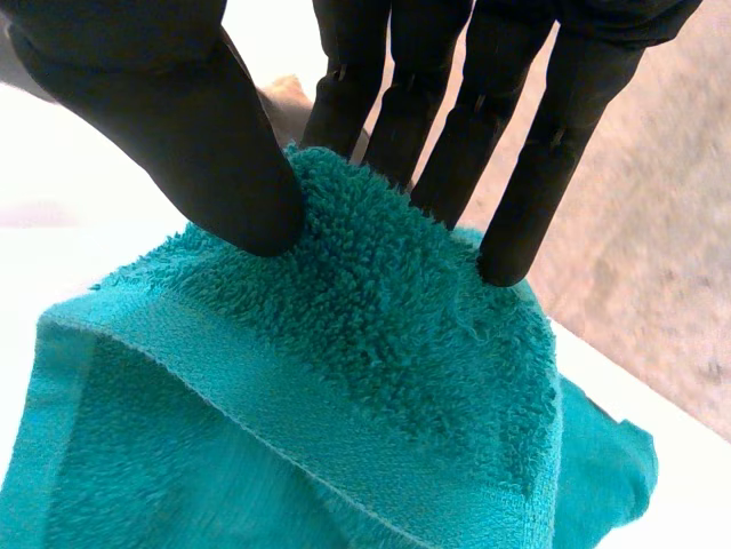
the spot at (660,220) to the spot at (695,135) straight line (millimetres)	114
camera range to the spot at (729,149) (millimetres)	560
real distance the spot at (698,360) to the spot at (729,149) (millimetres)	280
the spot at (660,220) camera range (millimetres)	620
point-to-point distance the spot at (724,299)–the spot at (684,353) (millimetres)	90
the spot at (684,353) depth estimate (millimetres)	619
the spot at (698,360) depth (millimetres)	609
